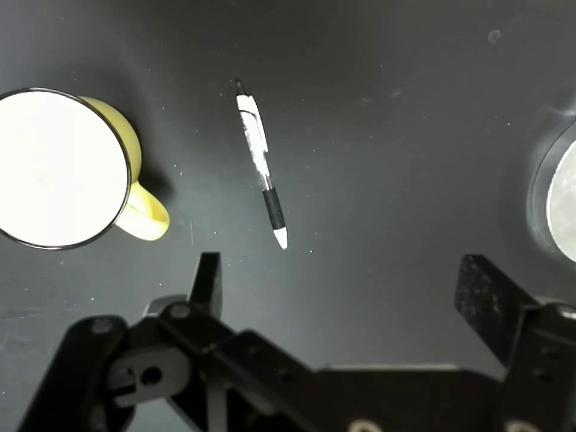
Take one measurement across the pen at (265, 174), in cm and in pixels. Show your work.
Actual size ≈ 14.1 cm
Endpoints: (240, 82), (286, 248)
Apparent size = √((286 − 240)² + (248 − 82)²) = 172 px
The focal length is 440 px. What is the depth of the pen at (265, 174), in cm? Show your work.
Depth = focal length × actual size / apparent size = 440 × 14.1 / 172 = 36.1 cm
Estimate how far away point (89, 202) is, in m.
0.27
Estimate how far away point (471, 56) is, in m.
0.35
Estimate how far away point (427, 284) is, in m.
0.41
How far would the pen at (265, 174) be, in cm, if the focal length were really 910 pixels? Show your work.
Depth = focal length × actual size / apparent size = 910 × 14.1 / 172 = 74.6 cm
